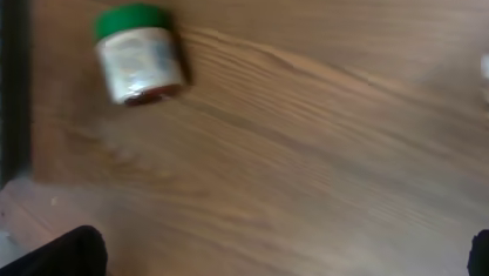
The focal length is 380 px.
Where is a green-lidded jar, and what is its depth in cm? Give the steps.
Location: (135, 45)
Edge pixels: (100, 62), (174, 45)
Span in the image = sqrt((174 - 100)**2 + (62 - 45)**2) = 76 px
Actual span ~ 6.8 cm
Distance = focal length * actual span / span in the image = 380 * 6.8 / 76 = 34.0 cm
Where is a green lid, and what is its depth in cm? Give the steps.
Location: (135, 15)
Edge pixels: (95, 26), (165, 13)
Span in the image = sqrt((165 - 95)**2 + (26 - 13)**2) = 71 px
Actual span ~ 6.7 cm
Distance = focal length * actual span / span in the image = 380 * 6.7 / 71 = 35.9 cm
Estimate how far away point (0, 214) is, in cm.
65.8
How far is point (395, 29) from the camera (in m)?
0.281
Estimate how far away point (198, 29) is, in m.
0.376
